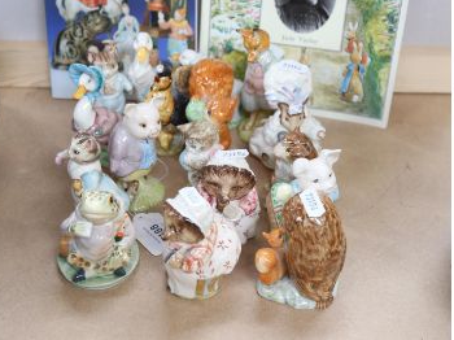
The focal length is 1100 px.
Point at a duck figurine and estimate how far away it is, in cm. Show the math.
Pixel: (88, 105)
Edge pixels: (79, 64), (103, 145)
Size in pixels = √((103 - 79)² + (145 - 64)²) = 84 px
Actual size ≈ 7.6 cm
Depth = focal length · actual size / size in pixels = 1100 · 7.6 / 84 = 99.5 cm
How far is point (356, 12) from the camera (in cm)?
106.9
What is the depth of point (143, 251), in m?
0.956
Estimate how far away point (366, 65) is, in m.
1.087
